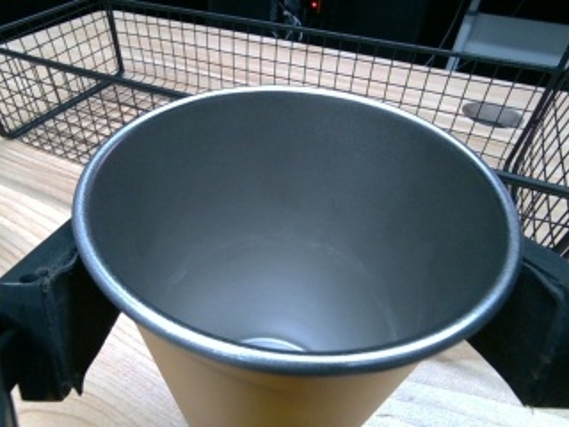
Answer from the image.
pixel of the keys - Not in this picture.
